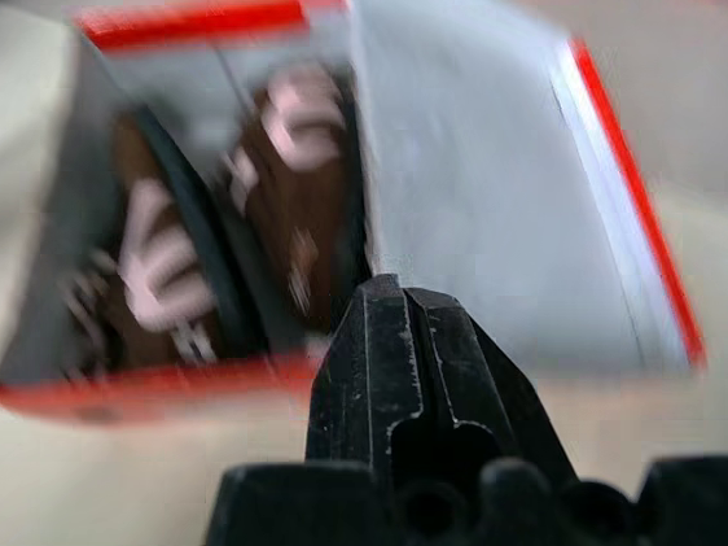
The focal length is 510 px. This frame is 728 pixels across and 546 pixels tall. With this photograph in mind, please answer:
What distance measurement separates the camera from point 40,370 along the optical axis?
0.640 feet

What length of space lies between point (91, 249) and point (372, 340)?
219mm

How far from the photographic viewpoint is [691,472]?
0.047 meters

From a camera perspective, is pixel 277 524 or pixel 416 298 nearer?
pixel 277 524

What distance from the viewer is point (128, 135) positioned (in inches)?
9.58

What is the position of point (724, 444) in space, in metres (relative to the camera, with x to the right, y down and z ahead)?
(0.144, 0.068, 0.202)

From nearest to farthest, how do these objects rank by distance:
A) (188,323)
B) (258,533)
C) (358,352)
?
(258,533) < (358,352) < (188,323)

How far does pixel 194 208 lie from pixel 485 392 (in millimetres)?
190

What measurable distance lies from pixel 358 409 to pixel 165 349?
16.7cm

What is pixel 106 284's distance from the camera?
22.4 centimetres

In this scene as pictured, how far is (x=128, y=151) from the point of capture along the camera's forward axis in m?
0.240

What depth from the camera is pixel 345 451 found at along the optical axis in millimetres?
60

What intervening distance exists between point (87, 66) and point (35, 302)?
13.5 centimetres

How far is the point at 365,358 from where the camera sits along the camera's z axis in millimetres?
69

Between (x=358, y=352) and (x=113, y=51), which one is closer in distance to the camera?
(x=358, y=352)

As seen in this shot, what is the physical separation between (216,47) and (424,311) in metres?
0.257

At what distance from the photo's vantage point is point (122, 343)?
0.215m

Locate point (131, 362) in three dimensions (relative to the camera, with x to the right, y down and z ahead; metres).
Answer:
(-0.097, 0.037, 0.213)

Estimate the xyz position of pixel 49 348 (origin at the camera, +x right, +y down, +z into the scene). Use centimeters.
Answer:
(-12.6, 3.0, 20.4)

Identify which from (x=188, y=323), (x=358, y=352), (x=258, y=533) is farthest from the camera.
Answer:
(x=188, y=323)

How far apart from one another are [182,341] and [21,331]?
5.8 centimetres

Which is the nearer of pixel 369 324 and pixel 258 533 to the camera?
pixel 258 533

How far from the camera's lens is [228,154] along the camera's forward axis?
268 millimetres
